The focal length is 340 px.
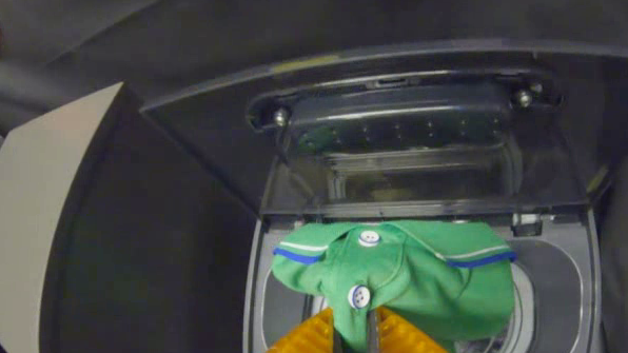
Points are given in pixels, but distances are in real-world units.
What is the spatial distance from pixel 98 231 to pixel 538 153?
368mm

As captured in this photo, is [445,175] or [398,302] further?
[445,175]

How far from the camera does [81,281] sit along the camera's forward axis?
0.22 m

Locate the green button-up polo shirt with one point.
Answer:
(403, 277)

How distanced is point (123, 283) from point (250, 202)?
17.4cm

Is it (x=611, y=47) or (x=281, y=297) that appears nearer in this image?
(x=611, y=47)

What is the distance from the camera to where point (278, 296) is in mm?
364

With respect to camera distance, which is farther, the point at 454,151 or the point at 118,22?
the point at 118,22

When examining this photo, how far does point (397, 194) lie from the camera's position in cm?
29.1

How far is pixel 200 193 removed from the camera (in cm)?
40.5

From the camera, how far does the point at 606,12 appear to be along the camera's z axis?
0.32m

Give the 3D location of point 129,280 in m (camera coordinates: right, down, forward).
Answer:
(-0.184, 0.114, 0.280)

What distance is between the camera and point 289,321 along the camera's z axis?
0.35m

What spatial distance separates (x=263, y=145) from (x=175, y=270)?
20.6 centimetres

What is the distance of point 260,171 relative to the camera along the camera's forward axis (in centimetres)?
30.1

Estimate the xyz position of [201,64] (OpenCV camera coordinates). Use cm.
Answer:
(-24.8, -27.1, 66.6)

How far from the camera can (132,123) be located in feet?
0.99

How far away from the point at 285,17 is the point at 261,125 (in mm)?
409
